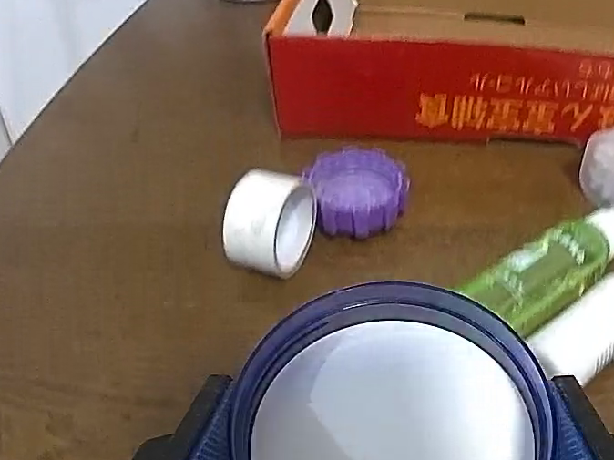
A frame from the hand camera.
Can you confirm whether the purple cap seen at (360, 188) is narrower than 4 inches? Return a boolean.

True

From the viewpoint of the camera, is the green bottle to the right or left of the tape roll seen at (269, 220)?

Right

To place the red cardboard box seen at (401, 47) at the tape roll, which direction across the image would it travel, left or right?

Left

For the purple cap seen at (360, 188), the stationary target, which direction must the green bottle be moved horizontally in the image?

Left

